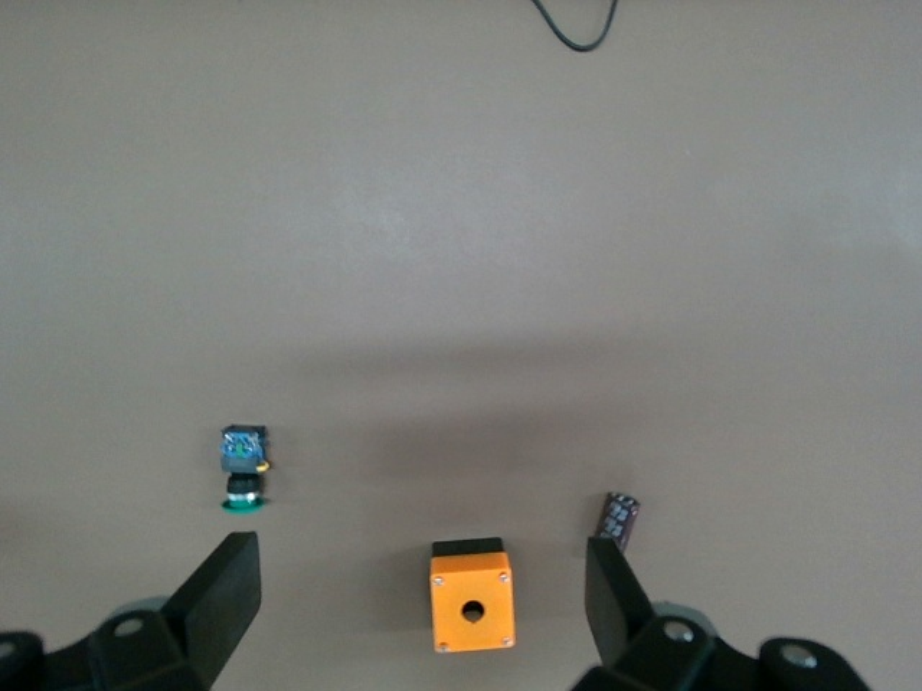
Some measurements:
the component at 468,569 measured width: 0.073 m
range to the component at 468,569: 0.505 m
